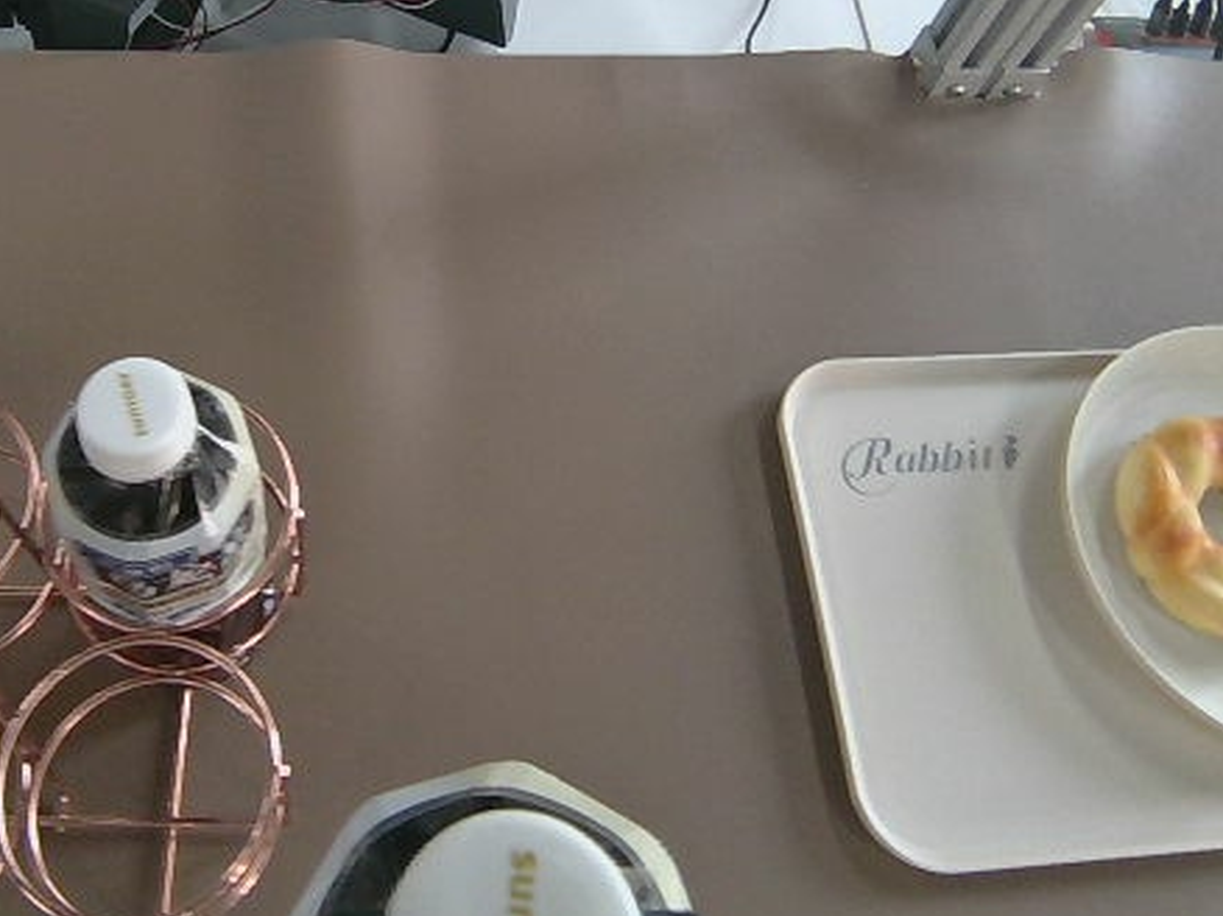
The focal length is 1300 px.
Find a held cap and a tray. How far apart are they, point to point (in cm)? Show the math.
Held cap: pixel (492, 900), depth ~ 15.3 cm
Tray: pixel (953, 646), depth ~ 55.1 cm
Difference across the image ~ 23.1 cm
Depth difference = 55.1 - 15.3 = 39.8 cm
Total distance = sqrt(difference across the image**2 + depth difference**2) = sqrt(23.1**2 + 39.8**2) = 46.0 cm
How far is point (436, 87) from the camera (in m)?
0.672
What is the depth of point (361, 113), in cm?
66.0
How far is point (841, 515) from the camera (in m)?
0.575
